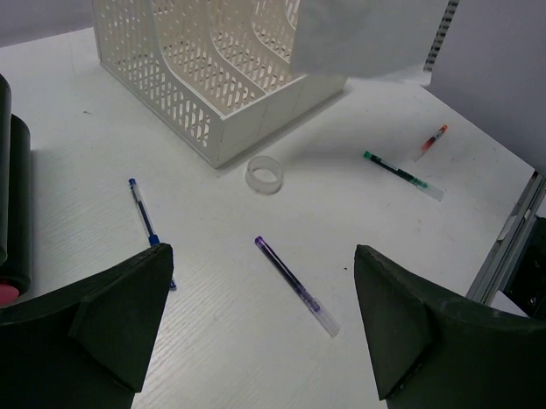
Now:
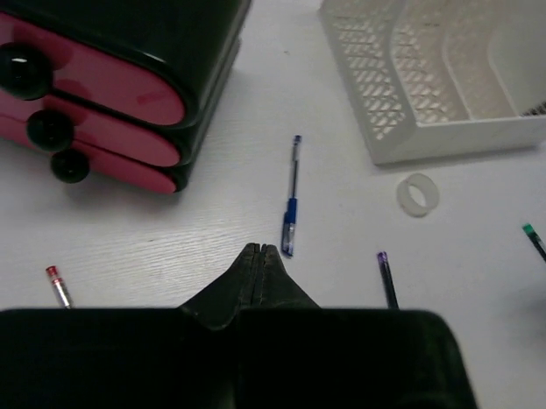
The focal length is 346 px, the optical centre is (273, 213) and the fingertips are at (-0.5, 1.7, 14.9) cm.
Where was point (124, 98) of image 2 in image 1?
out of view
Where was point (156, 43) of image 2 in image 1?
out of view
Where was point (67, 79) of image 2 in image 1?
out of view
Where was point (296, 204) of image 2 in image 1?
[158, 239]
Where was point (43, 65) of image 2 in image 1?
out of view
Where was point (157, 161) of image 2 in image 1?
out of view
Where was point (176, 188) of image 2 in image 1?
[21, 290]
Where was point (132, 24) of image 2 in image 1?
out of view
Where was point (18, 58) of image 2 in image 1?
out of view
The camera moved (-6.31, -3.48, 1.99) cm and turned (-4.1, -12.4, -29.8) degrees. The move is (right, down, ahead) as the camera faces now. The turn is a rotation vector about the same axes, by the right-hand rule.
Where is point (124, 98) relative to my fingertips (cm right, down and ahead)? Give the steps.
Match in image 1: out of view, so can't triangulate
Depth ≈ 21.4 cm
Right of the camera ≈ -9.4 cm
Down from the camera ≈ -7.2 cm
From the fingertips = (right, down, depth) - fingertips = (-9.4, -7.2, 21.4) - (-0.5, 1.7, 14.9) = (-8.9, -8.9, 6.5) cm
Between the fingers? no
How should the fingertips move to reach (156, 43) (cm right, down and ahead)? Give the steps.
Match in image 1: out of view, so can't triangulate
Depth ≈ 18.7 cm
Right of the camera = (x - centre x) * depth / focal length = (156 - 273) * 18.7 / 346 = -6.3 cm
Down from the camera = (y - centre y) * depth / focal length = (43 - 213) * 18.7 / 346 = -9.2 cm
From the fingertips = (right, down, depth) - fingertips = (-6.3, -9.2, 18.7) - (-0.5, 1.7, 14.9) = (-5.8, -10.9, 3.8) cm
Between the fingers? no
